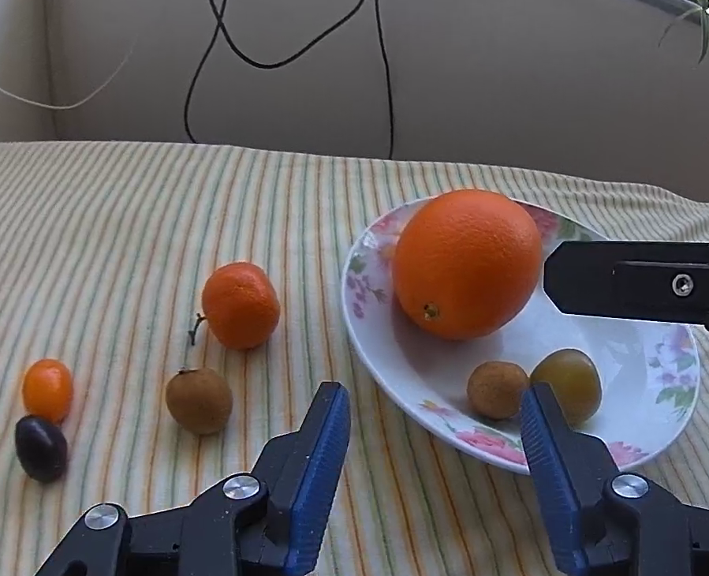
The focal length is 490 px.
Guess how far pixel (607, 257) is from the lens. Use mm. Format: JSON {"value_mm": 108}
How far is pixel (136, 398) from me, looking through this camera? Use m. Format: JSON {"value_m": 0.185}
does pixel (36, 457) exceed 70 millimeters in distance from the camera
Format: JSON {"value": true}
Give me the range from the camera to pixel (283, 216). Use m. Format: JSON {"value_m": 0.281}
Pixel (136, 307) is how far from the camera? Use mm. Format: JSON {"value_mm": 219}
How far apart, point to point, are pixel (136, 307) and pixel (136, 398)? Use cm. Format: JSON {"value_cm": 5.1}
